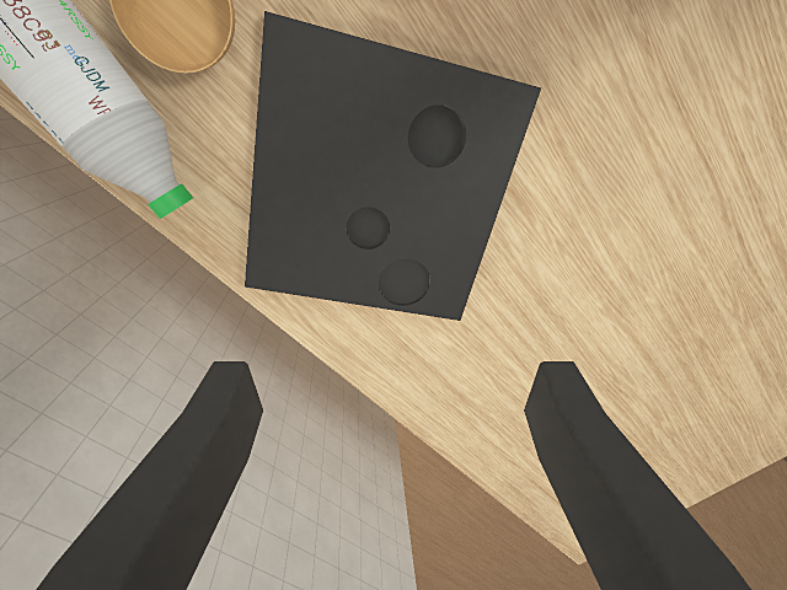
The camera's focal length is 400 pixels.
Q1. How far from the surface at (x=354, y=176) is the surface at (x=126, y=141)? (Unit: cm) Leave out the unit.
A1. 16

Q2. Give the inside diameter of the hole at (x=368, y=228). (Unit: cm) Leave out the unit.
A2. 4

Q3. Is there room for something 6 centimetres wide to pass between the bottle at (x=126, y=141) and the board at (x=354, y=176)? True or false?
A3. False.

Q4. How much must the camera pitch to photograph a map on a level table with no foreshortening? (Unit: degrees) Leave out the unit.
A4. 28

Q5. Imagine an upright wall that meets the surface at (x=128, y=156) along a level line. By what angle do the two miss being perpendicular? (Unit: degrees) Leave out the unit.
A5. 35

